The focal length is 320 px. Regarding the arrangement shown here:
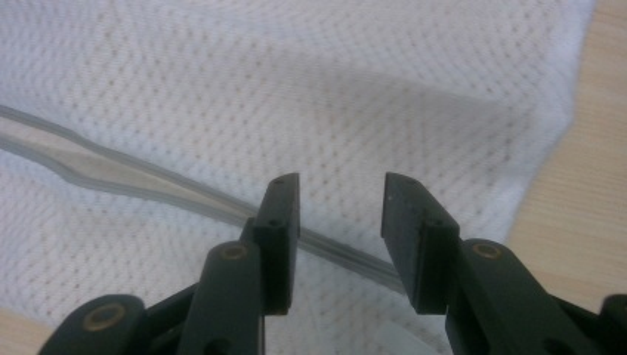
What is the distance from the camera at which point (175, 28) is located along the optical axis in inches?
6.47

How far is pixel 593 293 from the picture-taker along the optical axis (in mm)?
140

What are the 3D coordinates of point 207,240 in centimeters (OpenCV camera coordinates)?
(-5.2, 3.1, 15.9)

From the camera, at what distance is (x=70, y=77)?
0.170 meters

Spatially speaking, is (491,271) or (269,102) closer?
(491,271)

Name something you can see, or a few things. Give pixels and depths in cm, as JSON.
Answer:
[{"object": "zipper", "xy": [111, 173], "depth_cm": 16.8}]

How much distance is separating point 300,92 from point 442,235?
106 millimetres

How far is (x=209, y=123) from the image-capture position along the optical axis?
162 millimetres

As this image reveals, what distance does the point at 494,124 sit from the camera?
0.475 feet

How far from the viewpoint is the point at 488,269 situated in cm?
6.2

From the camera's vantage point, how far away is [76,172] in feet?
0.561

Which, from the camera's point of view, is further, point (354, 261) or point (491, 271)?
point (354, 261)

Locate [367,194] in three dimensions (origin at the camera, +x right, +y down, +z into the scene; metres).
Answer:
(0.026, 0.008, 0.152)

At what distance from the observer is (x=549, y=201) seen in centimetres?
14.2

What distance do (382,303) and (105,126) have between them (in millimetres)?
167

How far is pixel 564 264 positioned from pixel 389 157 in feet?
0.295

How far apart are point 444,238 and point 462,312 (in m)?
0.016

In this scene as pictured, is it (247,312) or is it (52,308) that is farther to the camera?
(52,308)
